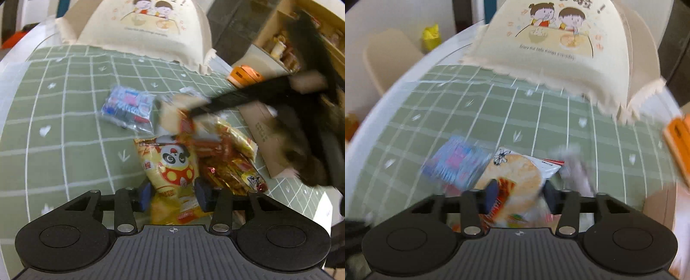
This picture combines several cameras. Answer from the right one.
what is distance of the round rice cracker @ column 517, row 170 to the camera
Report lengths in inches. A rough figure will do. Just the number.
5
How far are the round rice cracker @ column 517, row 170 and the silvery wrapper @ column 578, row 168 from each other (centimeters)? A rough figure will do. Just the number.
10
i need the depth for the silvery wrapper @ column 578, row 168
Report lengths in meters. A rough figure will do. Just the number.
0.20
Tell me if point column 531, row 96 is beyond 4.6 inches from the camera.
Yes
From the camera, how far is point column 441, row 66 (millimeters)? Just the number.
350
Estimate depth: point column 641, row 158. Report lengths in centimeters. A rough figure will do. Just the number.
22
